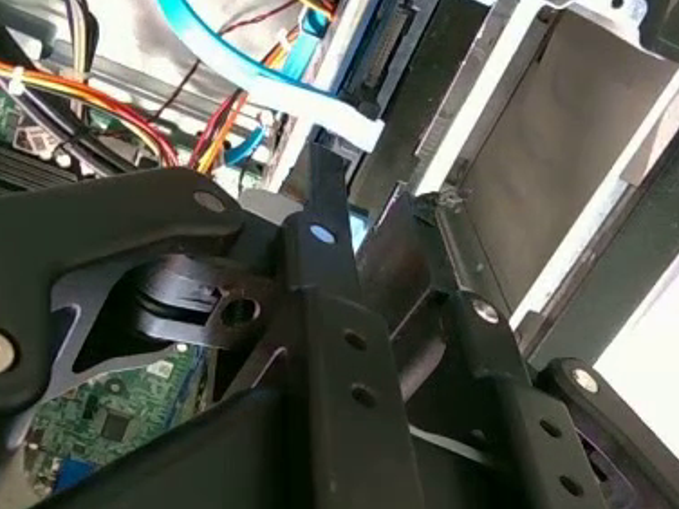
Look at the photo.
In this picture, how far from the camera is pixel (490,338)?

11.8 cm

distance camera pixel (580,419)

11.3 cm

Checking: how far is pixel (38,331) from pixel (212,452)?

2.2 cm

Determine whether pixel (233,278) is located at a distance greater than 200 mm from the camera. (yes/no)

No

